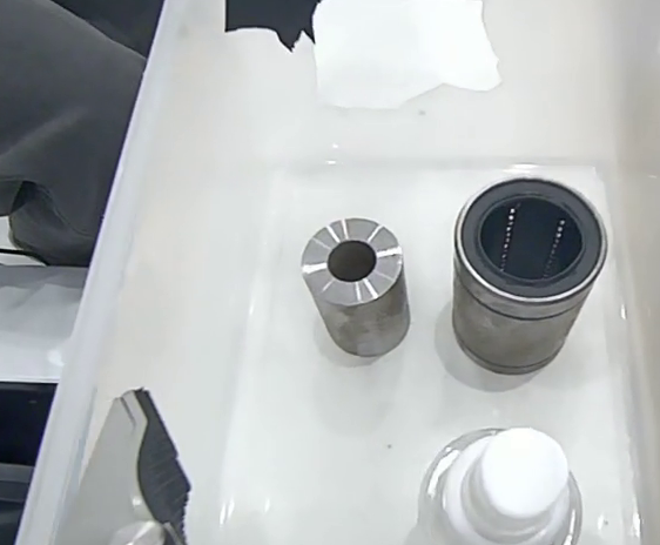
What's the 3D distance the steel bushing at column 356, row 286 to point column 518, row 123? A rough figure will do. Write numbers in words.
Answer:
Five inches.
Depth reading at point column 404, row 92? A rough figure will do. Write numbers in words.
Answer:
Ten inches.
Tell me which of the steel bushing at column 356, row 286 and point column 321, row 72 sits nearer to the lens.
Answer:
The steel bushing at column 356, row 286.
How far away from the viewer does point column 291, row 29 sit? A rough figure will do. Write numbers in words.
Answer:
Ten inches.
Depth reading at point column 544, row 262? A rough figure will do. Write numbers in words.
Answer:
Nine inches.
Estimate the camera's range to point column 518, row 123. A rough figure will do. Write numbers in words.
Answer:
Eleven inches.
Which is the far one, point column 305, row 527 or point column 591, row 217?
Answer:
Point column 305, row 527.
